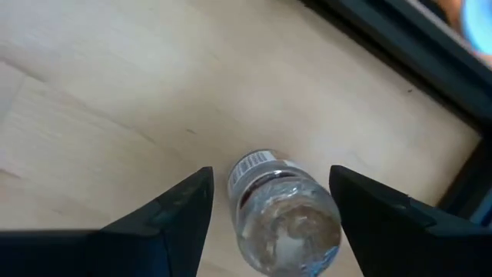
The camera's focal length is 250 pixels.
Q: How far away from the fingertips is the small round jar seen at (284,219) in cm? Round it.
A: Approximately 3 centimeters.
Q: Tell me the sideways offset of the black frame rail seen at (430,53) relative to the end effector. Give it in cm. Round it.
A: I'd say 9 centimeters right.
Q: Let me know the depth of the black frame rail seen at (430,53). Give it in cm. Round it.
A: That's 13 centimeters.
